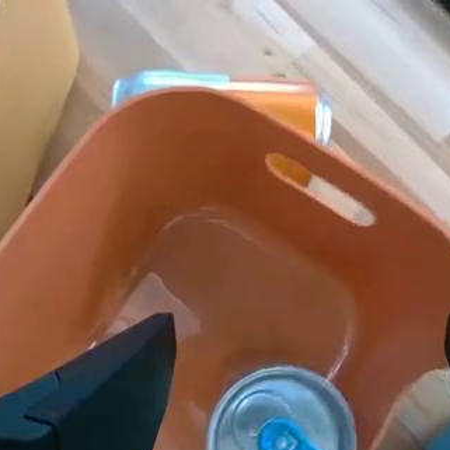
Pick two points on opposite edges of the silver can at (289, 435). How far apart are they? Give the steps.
True size ≈ 5.2 cm
Edge pixels: (208, 435), (355, 435)
Apparent size = 355 − 208 = 147 px
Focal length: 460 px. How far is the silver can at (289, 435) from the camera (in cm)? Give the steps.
Depth = focal length × true size / apparent size = 460 × 5.2 / 147 = 16.3 cm
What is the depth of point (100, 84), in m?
0.314
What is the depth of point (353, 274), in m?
0.279
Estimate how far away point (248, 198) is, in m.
0.269
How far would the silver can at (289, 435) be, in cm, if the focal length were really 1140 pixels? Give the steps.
Depth = focal length × true size / apparent size = 1140 × 5.2 / 147 = 40.3 cm
